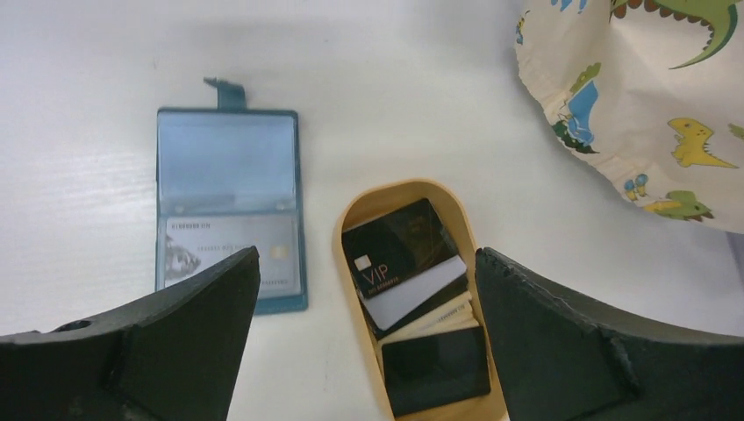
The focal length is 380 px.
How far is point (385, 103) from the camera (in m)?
0.336
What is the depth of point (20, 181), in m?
0.254
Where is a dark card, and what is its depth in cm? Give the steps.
Position in the image: (396, 246)
Opposite edges: (350, 268), (441, 225)
Span in pixels = sqrt((441 - 350)**2 + (268 - 225)**2) = 101 px
Physical span ~ 8.2 cm
Distance = focal length * physical span / span in pixels = 380 * 8.2 / 101 = 30.9 cm
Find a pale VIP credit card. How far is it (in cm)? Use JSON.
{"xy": [205, 239], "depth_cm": 26.6}
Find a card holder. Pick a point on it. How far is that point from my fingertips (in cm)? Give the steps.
Where the fingertips would meet: at (366, 254), depth ~ 15.0 cm
Card holder: at (228, 145), depth ~ 28.4 cm
Ahead = object depth - fingertip depth = 28.4 - 15.0 = 13.4 cm
Right of the fingertips ~ -10.5 cm
Down from the fingertips ~ -6.7 cm
Total distance = sqrt(ahead**2 + right**2 + down**2) = sqrt(13.4**2 + (-10.5)**2 + (-6.7)**2) = 18.3 cm
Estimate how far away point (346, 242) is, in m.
0.287
